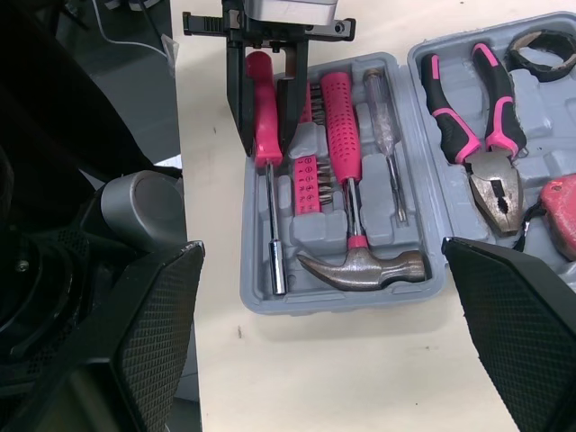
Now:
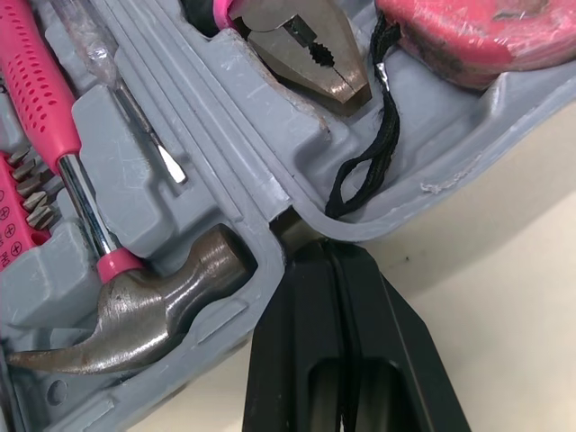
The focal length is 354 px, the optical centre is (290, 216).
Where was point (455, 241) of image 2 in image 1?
[460, 343]
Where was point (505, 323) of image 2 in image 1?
[470, 393]
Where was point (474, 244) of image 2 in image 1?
[469, 349]
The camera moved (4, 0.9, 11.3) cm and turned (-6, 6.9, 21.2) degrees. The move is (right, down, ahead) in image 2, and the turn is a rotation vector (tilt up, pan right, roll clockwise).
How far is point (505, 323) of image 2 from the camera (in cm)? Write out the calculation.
Match in image 1: (470, 393)
Lens distortion: small
With the camera's turn undone = (470, 393) rotated by (6, -6.9, -21.2) degrees = (455, 280)
Disparity in x = 455 - 505 = -50 px
Pixels from centre = 455 - 290 = 165 px
Depth = (focal length * move right - pixels from centre * move ahead) / disparity = (354 * 4 - 165 * 11.3) / (-50) = (1416 - 1864.5) / (-50) = -448.5 / (-50) = 9.0 cm
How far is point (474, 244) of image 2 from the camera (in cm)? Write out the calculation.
Match in image 1: (469, 349)
Lens distortion: small
With the camera's turn undone = (469, 349) rotated by (6, -6.9, -21.2) degrees = (442, 243)
Disparity in x = 442 - 474 = -32 px
Pixels from centre = 442 - 290 = 152 px
Depth = (focal length * move right - pixels from centre * move ahead) / disparity = (354 * 4 - 152 * 11.3) / (-32) = (1416 - 1717.6) / (-32) = -301.6 / (-32) = 9.4 cm
